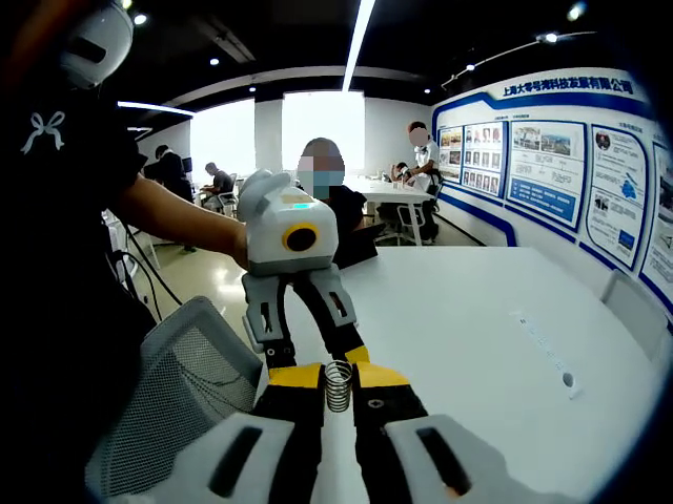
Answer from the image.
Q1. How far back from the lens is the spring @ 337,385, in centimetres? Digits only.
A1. 10.4

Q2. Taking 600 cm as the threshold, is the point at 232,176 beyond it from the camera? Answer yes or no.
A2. no

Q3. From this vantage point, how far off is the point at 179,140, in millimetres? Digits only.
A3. 3702

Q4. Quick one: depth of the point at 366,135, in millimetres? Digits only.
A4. 4010

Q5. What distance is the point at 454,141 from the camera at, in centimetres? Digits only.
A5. 317.2

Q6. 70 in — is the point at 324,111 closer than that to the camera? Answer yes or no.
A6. no

